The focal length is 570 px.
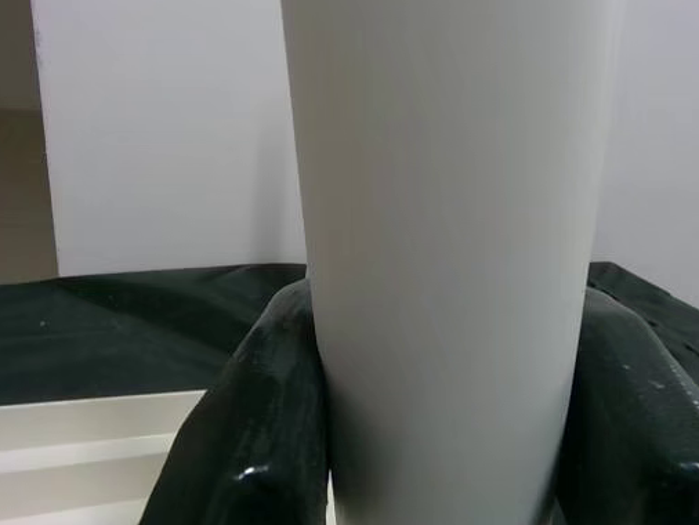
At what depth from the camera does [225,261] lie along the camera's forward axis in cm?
57.8

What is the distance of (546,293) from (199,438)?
40 mm

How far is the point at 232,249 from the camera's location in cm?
57.5

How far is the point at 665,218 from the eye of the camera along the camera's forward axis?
2.542ft

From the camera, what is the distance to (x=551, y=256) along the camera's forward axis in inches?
2.30

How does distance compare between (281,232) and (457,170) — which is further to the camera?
(281,232)

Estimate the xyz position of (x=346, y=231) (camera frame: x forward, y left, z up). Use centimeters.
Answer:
(6.1, 0.0, 0.3)

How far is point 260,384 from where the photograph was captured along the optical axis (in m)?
0.063

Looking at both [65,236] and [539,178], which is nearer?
[539,178]

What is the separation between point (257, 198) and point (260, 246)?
51 mm

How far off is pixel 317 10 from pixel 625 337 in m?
0.051

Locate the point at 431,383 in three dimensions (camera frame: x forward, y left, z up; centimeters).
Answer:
(6.1, -0.9, -1.3)

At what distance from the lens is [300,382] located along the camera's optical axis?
6.5 centimetres

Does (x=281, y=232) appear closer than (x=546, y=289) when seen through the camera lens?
No

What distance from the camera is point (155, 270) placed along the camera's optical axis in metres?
0.563

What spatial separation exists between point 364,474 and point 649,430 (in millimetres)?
35

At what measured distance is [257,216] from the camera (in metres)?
0.569

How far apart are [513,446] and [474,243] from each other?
0.025m

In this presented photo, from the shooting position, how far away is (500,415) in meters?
0.062

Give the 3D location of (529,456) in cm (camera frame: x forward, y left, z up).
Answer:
(6.5, -2.1, -2.3)
